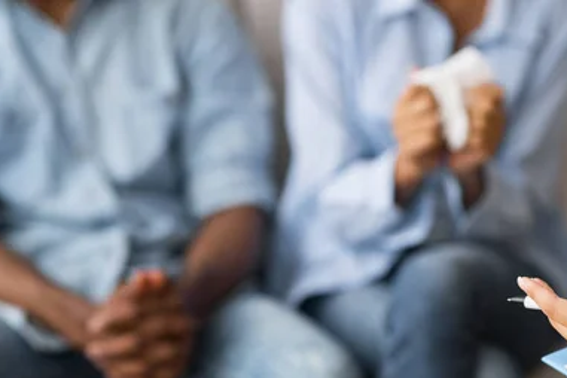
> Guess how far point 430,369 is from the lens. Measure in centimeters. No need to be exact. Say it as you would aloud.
One hundred eighty-seven centimetres.
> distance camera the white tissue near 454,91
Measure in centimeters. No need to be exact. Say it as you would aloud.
One hundred ninety-nine centimetres.
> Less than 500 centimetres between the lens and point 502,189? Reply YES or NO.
YES.
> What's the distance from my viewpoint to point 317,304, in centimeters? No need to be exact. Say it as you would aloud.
Two hundred sixteen centimetres.
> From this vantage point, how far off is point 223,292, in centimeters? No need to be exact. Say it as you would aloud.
Two hundred eleven centimetres.
